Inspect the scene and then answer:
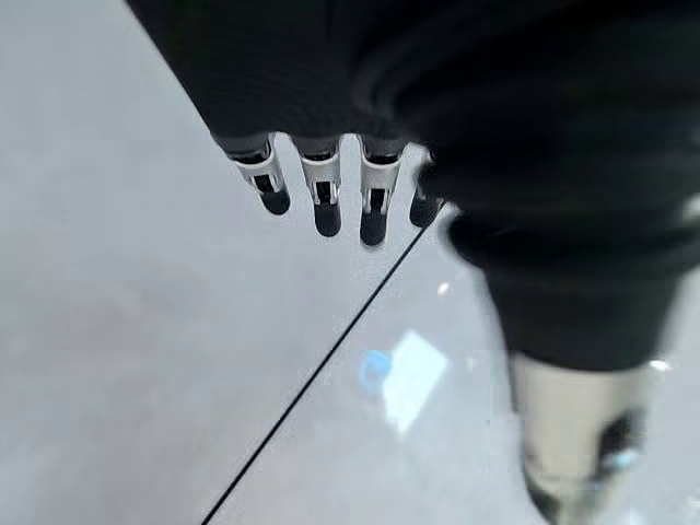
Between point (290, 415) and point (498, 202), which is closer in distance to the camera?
point (498, 202)

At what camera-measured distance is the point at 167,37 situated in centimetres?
6.3

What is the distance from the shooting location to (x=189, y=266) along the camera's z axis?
1.267 ft

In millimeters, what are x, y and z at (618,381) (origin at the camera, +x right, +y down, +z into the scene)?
(102, 39, 133)

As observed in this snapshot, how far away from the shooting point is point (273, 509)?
36.1cm

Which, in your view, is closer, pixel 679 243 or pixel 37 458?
pixel 679 243

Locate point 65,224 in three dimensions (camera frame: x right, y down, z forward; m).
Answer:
(-0.313, -0.062, 0.359)

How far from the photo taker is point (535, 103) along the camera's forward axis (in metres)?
0.05

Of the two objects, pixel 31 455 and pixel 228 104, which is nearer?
pixel 228 104

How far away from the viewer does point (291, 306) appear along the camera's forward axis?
0.41m

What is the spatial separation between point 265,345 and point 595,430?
31.8cm

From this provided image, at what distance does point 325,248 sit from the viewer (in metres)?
0.43

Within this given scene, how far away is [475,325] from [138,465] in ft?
1.39

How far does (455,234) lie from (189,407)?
35.9 centimetres

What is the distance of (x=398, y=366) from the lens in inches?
16.71

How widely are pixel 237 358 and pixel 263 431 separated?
85 millimetres

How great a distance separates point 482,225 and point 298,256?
341mm

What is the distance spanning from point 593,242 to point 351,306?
36.1 cm

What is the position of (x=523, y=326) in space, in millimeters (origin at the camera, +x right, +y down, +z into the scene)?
(61, 16, 125)

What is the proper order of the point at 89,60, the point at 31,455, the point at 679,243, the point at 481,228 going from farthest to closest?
1. the point at 89,60
2. the point at 31,455
3. the point at 481,228
4. the point at 679,243

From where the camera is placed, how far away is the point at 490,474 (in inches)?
16.93

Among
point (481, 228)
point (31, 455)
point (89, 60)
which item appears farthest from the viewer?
point (89, 60)

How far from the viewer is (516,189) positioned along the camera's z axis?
6.4 centimetres
